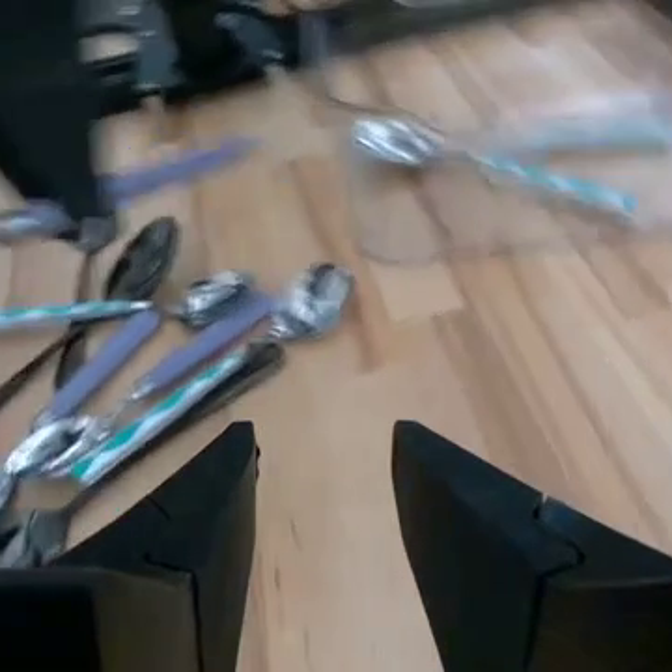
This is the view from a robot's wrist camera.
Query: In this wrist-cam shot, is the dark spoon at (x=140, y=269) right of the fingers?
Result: no
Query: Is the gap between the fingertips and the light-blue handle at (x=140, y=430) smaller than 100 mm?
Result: no
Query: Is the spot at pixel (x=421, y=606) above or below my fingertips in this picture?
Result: below
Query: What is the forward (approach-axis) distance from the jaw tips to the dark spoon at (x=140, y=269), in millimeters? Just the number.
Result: 264
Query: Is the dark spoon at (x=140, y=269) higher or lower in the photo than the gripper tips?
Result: higher
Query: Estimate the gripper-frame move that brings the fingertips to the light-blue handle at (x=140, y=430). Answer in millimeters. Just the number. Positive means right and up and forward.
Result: -77, -92, 168
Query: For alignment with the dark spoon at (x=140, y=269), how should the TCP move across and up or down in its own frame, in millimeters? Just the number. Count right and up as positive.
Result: -93, -34
